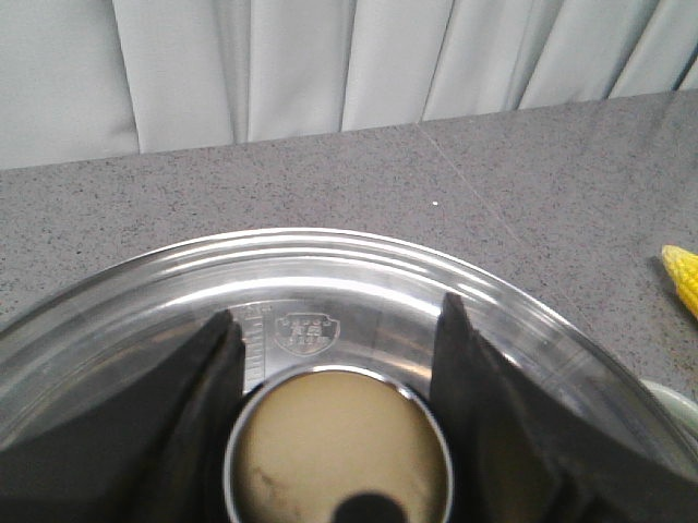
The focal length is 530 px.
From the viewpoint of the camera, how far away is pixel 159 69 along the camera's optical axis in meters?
0.42

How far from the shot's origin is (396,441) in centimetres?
9.5

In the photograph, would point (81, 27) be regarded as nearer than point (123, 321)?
No

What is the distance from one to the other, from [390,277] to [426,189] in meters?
0.28

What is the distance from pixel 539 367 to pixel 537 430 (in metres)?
0.12

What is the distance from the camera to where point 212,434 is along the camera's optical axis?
0.09 metres

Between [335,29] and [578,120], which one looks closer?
[335,29]

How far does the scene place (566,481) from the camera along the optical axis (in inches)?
2.67

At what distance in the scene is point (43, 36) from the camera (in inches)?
14.79

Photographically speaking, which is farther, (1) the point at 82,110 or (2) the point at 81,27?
(1) the point at 82,110

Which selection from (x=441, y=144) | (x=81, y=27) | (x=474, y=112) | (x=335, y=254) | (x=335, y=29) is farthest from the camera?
(x=474, y=112)

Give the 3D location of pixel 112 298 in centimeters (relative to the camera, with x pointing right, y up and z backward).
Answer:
(-8.1, -2.1, -18.3)

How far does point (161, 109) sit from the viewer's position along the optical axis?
1.459ft

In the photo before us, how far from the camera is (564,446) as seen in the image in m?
0.07

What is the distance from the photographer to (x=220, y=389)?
100mm

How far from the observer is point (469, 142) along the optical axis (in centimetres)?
54.9

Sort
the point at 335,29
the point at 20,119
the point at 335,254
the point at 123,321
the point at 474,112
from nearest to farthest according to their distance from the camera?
the point at 123,321 → the point at 335,254 → the point at 20,119 → the point at 335,29 → the point at 474,112

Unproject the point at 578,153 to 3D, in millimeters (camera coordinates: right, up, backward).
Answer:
(237, 88, -558)

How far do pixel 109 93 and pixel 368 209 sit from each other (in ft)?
0.74

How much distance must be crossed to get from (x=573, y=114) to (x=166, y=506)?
64.0 centimetres

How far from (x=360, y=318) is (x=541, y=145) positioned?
0.42 meters

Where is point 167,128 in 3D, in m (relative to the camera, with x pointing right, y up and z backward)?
(-0.156, 0.094, -0.459)
